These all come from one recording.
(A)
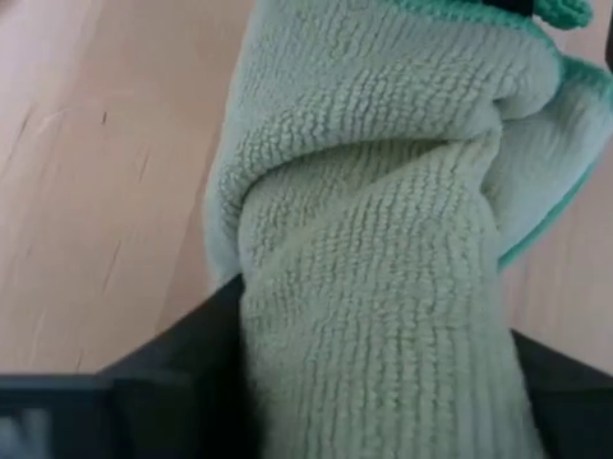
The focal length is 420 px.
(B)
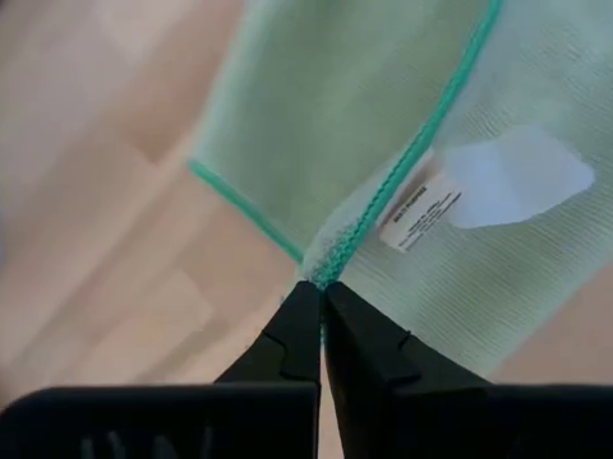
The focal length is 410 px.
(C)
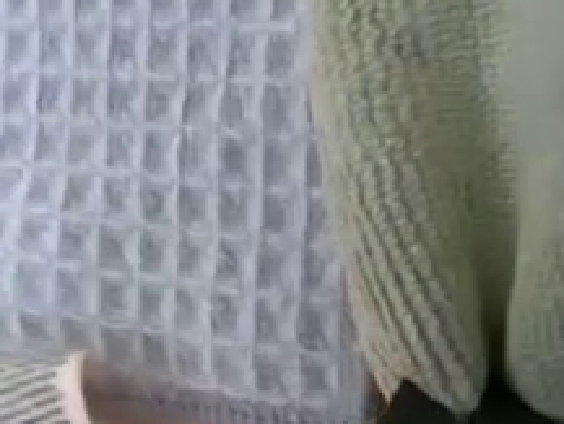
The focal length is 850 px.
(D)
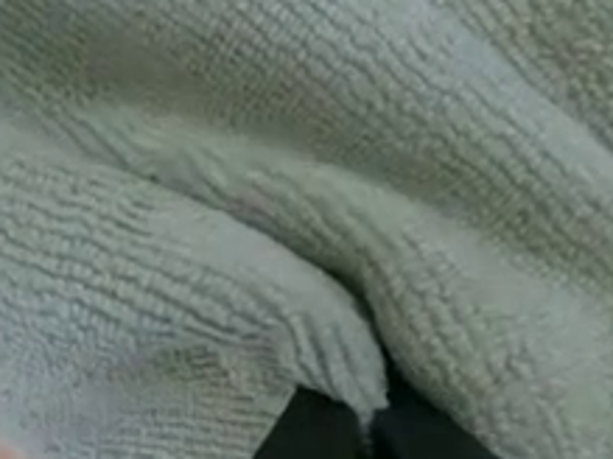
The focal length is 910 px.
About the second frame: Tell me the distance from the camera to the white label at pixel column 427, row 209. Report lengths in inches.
about 7.3 inches
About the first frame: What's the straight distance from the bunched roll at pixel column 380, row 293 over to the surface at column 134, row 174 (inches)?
about 3.1 inches
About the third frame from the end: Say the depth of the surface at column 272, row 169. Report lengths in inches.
about 7.9 inches
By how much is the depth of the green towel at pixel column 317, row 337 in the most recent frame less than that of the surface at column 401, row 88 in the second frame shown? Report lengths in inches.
3.5 inches
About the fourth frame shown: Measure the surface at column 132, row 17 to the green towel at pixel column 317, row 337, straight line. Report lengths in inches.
about 2.0 inches
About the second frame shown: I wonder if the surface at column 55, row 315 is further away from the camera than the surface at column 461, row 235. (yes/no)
yes
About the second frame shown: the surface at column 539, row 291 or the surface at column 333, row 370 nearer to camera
the surface at column 333, row 370
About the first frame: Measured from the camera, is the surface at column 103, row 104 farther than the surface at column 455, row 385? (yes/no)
yes
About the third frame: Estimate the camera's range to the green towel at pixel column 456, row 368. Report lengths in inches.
about 4.0 inches
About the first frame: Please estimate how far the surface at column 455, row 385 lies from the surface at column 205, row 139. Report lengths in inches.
about 3.5 inches
